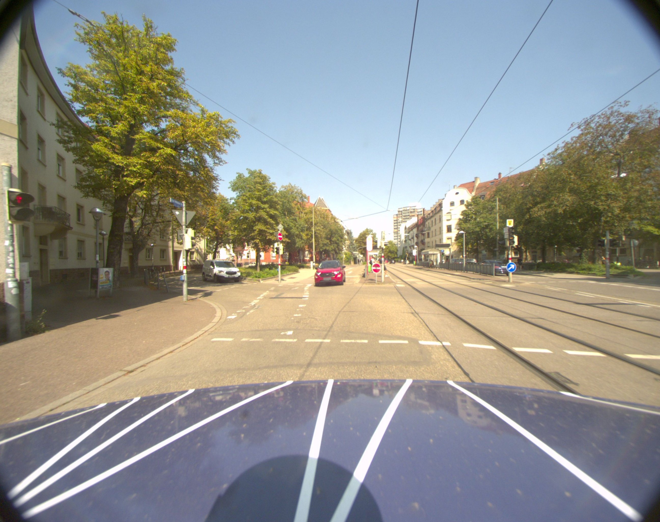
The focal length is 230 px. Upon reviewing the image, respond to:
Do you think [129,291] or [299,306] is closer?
[299,306]

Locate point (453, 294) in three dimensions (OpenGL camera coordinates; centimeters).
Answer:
(571, -143, -1084)

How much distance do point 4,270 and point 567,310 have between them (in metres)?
13.7

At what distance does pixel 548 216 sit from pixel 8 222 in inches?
1309

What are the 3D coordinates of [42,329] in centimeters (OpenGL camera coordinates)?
(-674, -154, -541)

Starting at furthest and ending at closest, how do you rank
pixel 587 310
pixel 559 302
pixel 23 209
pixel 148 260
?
pixel 148 260, pixel 559 302, pixel 587 310, pixel 23 209

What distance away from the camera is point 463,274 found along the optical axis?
21.2 meters

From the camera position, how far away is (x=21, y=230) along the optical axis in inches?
169

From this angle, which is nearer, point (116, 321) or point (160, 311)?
point (116, 321)

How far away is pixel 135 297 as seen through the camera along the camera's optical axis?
1090 centimetres

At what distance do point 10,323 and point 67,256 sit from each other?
20.1 m

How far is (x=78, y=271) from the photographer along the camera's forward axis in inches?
767

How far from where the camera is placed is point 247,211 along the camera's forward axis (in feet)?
76.9

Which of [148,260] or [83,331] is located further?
[148,260]

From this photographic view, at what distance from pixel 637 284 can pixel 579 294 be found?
24.3 feet

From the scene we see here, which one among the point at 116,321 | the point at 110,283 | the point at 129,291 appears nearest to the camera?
the point at 116,321

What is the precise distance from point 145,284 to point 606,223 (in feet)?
124

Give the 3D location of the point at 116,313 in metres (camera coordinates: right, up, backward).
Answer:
(-7.09, -1.64, -7.67)

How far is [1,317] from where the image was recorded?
4.20m

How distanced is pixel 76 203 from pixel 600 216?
4317cm

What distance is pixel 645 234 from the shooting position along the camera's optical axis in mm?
28725

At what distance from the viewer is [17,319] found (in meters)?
4.48

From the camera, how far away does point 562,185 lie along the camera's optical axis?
65.5 feet
